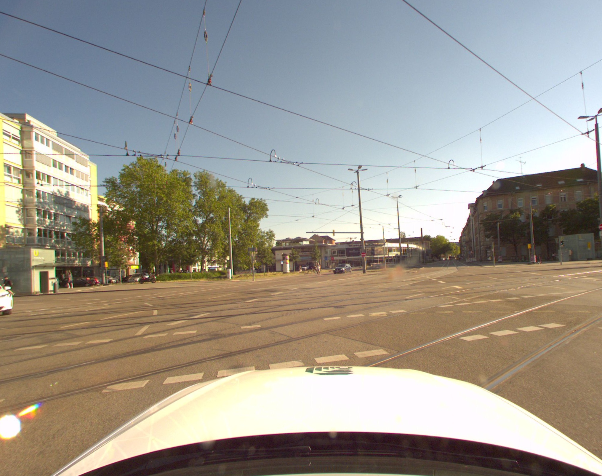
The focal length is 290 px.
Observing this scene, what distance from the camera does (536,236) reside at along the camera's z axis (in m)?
54.1

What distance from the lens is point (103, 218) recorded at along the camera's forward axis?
4885 cm

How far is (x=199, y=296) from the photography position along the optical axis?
17.8 meters

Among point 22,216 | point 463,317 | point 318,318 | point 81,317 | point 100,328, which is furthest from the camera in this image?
point 22,216

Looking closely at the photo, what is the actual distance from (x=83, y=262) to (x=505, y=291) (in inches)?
2436

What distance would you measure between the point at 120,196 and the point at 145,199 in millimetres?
6559

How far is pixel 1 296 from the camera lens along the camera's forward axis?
13475mm

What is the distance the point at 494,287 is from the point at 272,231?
57087mm

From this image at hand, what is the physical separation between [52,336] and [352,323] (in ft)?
25.9

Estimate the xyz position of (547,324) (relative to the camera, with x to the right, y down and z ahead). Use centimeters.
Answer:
(520, 178, 551)

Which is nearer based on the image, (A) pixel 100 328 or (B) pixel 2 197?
(A) pixel 100 328

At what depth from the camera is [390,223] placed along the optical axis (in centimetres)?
3177

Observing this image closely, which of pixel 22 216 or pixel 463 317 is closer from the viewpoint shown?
pixel 463 317

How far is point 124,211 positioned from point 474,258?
248 ft

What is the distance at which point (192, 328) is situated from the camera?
780cm

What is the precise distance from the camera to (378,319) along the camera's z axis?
726cm

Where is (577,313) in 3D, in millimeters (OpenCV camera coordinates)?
(6685, 1779, 6270)

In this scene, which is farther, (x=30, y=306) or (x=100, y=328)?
(x=30, y=306)

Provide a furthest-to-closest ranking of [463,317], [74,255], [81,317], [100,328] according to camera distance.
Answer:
[74,255], [81,317], [100,328], [463,317]

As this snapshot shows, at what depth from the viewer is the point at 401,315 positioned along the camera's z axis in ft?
24.9

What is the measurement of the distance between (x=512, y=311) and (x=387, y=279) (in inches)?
664

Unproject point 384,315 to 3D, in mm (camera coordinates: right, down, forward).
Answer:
(2372, 2145, 7714)

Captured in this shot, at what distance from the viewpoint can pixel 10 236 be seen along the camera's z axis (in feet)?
136
